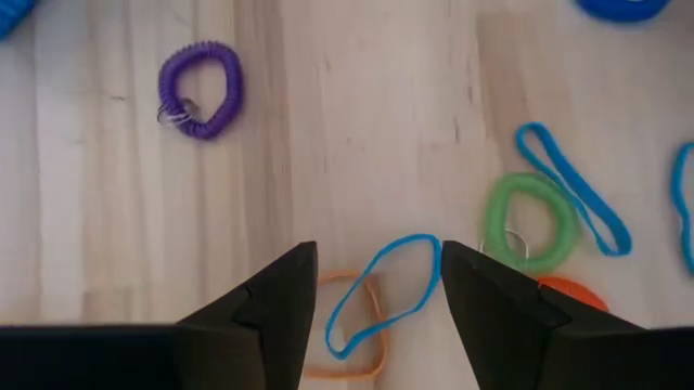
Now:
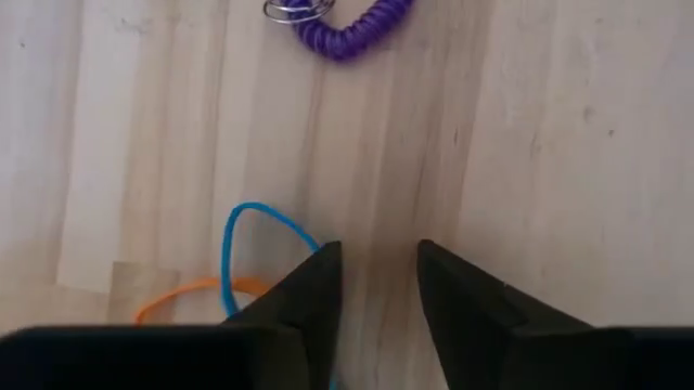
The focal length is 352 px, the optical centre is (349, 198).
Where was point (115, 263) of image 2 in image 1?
[84, 293]
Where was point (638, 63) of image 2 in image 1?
[365, 112]
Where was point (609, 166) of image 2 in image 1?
[364, 167]
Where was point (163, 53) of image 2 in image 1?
[97, 155]
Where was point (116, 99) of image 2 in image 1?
[69, 189]
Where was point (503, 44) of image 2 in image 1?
[296, 115]
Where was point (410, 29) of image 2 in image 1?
[245, 116]
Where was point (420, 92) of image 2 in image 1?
[257, 149]
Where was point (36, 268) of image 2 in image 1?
[22, 316]
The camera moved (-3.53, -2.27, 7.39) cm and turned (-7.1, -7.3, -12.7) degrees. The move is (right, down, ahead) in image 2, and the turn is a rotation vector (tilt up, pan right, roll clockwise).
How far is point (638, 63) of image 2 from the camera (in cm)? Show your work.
Same point in image 1: (365, 112)
Lens distortion: small
With the camera's turn undone = (365, 112) rotated by (7.1, 7.3, 12.7) degrees = (436, 74)
Disparity in x = 436 - 638 = -202 px
Pixels from centre = 436 - 349 = 87 px
Depth = (focal length · move right - pixels from centre · move ahead) / disparity = (352 · (-3.53) - 87 · 7.39) / (-202) = (-1242.56 - 642.93) / (-202) = -1885.49 / (-202) = 9.3 cm
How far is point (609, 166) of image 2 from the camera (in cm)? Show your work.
Same point in image 1: (364, 167)
Lens distortion: small
With the camera's turn undone = (364, 167) rotated by (7.1, 7.3, 12.7) degrees = (421, 131)
Disparity in x = 421 - 609 = -188 px
Pixels from centre = 421 - 349 = 72 px
Depth = (focal length · move right - pixels from centre · move ahead) / disparity = (352 · (-3.53) - 72 · 7.39) / (-188) = (-1242.56 - 532.08) / (-188) = -1774.64 / (-188) = 9.4 cm
